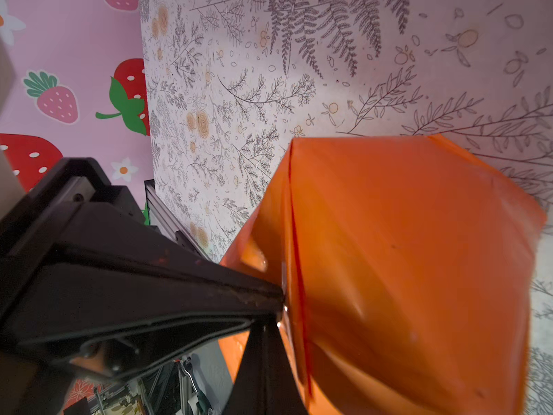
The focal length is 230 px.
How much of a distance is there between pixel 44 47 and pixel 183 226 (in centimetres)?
39.9

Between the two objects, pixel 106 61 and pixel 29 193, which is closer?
pixel 29 193

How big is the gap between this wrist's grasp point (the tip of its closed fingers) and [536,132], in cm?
16.5

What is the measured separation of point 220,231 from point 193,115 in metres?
0.184

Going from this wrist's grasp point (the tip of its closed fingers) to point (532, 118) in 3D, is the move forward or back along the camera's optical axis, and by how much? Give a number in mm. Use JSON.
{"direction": "forward", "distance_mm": 29}

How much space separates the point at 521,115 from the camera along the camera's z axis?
127 millimetres

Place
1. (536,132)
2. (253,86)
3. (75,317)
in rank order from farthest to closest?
(253,86)
(536,132)
(75,317)

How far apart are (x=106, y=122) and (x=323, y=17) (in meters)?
0.548

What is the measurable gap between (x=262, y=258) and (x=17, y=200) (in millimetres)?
95

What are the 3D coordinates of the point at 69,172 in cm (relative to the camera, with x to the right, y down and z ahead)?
(-9.2, -1.4, 9.9)

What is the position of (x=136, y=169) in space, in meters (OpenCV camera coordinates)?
(-0.381, -0.096, 0.611)

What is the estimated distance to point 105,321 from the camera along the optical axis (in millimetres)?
65

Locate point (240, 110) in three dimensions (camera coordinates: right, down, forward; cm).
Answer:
(-4.6, -11.3, 28.4)

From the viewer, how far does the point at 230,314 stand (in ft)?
0.266

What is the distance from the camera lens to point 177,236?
52.5 cm

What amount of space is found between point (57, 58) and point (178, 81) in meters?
0.268

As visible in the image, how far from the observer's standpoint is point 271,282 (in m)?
0.099

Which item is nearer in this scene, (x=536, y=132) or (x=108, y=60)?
(x=536, y=132)

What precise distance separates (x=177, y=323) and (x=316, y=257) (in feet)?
0.166

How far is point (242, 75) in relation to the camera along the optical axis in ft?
0.874

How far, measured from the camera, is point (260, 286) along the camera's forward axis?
3.47 inches

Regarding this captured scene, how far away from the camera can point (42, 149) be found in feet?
1.508

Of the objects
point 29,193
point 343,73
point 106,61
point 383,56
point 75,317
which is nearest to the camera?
point 75,317

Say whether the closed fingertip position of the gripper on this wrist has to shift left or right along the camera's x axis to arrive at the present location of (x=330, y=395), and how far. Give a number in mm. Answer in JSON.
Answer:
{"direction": "right", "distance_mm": 24}

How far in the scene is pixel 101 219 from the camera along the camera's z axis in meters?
0.080

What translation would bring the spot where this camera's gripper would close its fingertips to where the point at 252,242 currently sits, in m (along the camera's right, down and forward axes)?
(-0.005, -0.034, 0.006)

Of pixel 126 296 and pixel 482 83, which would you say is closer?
pixel 126 296
